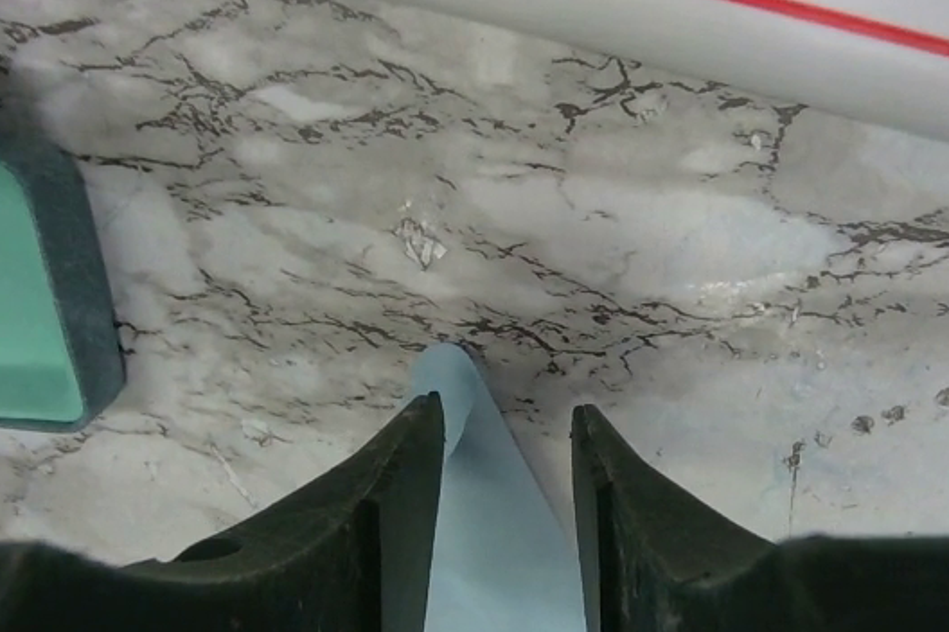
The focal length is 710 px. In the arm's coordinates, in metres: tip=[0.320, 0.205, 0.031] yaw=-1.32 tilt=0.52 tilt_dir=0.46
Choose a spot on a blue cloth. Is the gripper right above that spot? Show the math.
Blue cloth: at (491, 611)
Spot straight below the gripper: (516, 384)
Offset right in the picture ≈ -0.010 m
Offset up in the picture ≈ -0.071 m
Picture right, in the arm's axes = (cos(yaw), sin(yaw)) = (cos(-1.32), sin(-1.32)) = (0.248, -0.969)
Picture up, in the arm's axes = (-sin(yaw), cos(yaw)) = (0.969, 0.248)
Move = offset right · picture right + offset up · picture up = -0.010 · (0.248, -0.969) + (-0.071) · (0.969, 0.248) = (-0.071, -0.008) m
Goal = tip + move = (0.320, 0.205) + (-0.071, -0.008) = (0.249, 0.197) m
Length of the move = √((-0.071)² + (-0.008)²) = 0.071 m
Lined up (within 0.02 m)? 0.071 ≥ 0.02, so no
